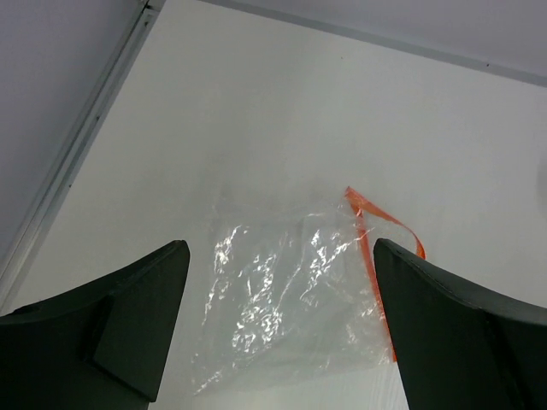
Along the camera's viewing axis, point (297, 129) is 0.505 metres out.
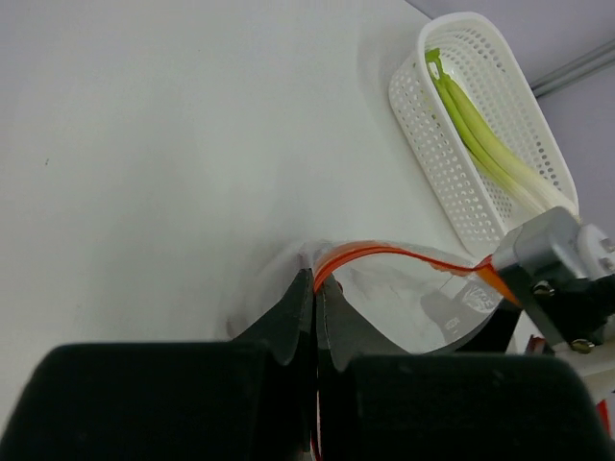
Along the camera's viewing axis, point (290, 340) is 0.081 metres out.
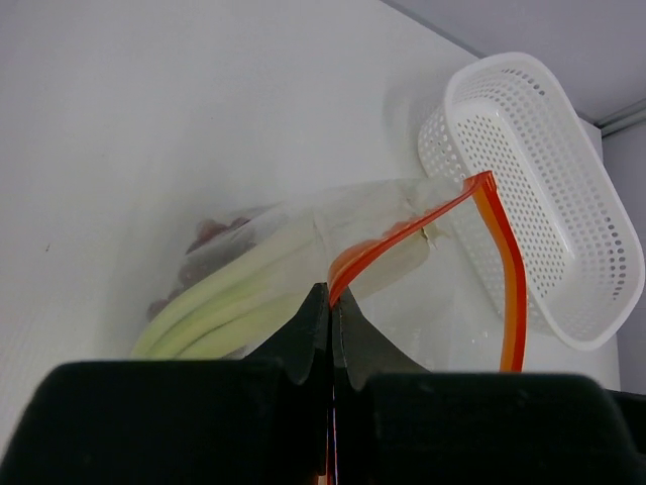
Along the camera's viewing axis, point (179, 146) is 0.371 metres out.
